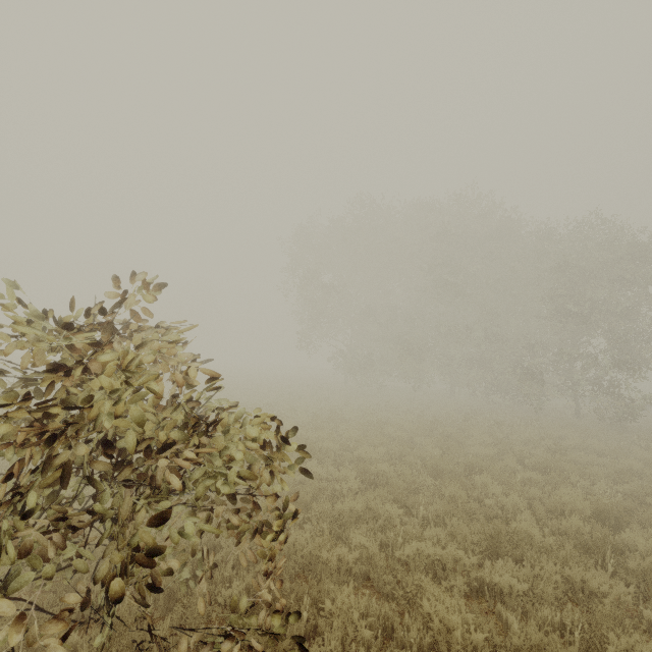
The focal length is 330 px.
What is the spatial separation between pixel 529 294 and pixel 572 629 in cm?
2221

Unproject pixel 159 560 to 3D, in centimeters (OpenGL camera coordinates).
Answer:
(-142, -200, -278)

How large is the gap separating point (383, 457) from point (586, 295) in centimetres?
1522

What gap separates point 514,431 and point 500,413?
16.2ft

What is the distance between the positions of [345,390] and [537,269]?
16134 millimetres

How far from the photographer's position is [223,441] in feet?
10.2

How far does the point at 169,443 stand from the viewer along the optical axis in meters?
2.83

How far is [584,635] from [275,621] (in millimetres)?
3526

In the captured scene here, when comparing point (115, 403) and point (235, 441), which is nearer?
point (115, 403)

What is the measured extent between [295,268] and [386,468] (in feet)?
77.7

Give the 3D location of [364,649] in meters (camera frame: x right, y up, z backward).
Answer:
(0.43, -3.63, -3.66)

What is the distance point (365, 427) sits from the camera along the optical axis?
1449 cm

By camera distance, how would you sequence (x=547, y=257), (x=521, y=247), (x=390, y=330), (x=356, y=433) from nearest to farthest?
(x=356, y=433) → (x=547, y=257) → (x=521, y=247) → (x=390, y=330)

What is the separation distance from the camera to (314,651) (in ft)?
11.1

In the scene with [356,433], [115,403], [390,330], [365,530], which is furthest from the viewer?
[390,330]

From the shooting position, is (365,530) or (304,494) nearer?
(365,530)

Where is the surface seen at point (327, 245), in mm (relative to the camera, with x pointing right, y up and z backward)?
(139, 7352, -29594)

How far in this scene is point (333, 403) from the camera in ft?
65.9

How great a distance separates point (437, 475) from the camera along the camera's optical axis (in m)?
9.13

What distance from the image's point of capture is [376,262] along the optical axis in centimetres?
2869

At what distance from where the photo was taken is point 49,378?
8.94 feet
